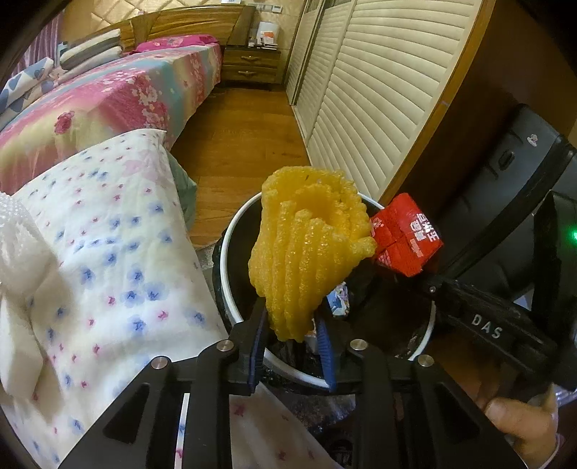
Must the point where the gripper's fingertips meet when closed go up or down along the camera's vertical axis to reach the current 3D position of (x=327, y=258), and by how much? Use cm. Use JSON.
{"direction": "up", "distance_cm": 3.0}

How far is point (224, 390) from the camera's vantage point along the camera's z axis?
2.22 inches

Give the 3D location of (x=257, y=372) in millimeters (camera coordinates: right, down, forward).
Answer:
(-12, 44, 71)

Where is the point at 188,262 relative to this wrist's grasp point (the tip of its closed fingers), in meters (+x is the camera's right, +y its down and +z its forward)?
(-0.076, -0.024, 0.025)

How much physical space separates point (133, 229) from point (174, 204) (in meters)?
0.052

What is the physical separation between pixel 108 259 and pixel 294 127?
5.090 ft

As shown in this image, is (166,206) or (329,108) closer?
(166,206)

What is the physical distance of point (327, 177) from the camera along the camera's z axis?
97mm

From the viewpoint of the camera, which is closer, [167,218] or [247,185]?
[167,218]

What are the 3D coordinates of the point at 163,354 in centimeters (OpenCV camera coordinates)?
(-7.2, 6.0, 10.3)

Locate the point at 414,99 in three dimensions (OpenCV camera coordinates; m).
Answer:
(0.292, -0.351, 0.397)

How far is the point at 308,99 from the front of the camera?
122.4 cm

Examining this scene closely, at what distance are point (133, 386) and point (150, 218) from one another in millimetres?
144

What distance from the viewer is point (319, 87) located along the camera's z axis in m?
1.027

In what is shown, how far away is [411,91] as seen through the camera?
15.68 inches

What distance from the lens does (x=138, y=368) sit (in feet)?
0.303

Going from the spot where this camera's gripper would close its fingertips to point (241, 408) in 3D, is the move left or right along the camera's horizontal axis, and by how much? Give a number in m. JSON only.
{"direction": "left", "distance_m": 0.028}

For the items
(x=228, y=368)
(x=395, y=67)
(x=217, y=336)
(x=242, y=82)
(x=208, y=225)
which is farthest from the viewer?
(x=242, y=82)

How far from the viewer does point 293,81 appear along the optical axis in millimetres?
1499

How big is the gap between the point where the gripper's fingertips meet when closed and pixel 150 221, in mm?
129

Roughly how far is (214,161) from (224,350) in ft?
3.614

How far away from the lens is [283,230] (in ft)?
0.289

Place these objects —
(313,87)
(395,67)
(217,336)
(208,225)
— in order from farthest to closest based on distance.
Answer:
(313,87), (208,225), (395,67), (217,336)

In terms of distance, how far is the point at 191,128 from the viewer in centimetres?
116.3

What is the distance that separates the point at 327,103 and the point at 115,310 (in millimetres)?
1129

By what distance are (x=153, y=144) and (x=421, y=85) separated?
55.1cm

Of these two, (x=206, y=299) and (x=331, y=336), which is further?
(x=206, y=299)
